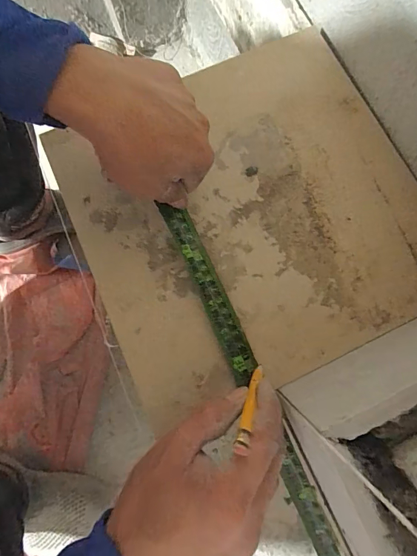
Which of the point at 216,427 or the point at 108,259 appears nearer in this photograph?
the point at 216,427

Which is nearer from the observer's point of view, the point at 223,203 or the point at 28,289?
the point at 223,203

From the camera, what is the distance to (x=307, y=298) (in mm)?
306

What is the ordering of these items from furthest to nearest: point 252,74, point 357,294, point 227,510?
point 252,74 > point 357,294 > point 227,510

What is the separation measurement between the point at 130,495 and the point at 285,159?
27.9 cm

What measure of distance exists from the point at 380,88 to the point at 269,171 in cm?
12.9

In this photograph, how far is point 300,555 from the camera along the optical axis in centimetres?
62.6

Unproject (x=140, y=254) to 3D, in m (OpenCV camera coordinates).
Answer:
(-0.058, -0.024, 0.320)

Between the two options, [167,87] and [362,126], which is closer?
[167,87]

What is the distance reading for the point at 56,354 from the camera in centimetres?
69.5

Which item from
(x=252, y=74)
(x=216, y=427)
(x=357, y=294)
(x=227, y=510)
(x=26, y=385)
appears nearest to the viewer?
(x=227, y=510)

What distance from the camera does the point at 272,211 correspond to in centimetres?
31.8

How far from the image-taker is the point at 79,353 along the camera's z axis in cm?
69.5

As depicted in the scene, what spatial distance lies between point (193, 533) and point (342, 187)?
275mm

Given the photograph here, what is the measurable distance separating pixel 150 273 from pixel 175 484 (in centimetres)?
15.9

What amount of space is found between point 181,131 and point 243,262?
12.7cm

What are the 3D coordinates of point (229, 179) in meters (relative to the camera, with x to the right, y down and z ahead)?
(0.020, -0.092, 0.324)

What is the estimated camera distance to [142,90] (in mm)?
200

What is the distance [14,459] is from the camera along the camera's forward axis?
0.66m

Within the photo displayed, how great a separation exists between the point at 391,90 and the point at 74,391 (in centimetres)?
66.6

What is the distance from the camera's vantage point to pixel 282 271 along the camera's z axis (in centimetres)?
30.9

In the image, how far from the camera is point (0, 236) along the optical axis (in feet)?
2.14

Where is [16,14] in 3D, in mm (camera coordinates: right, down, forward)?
(-104, -143, 189)
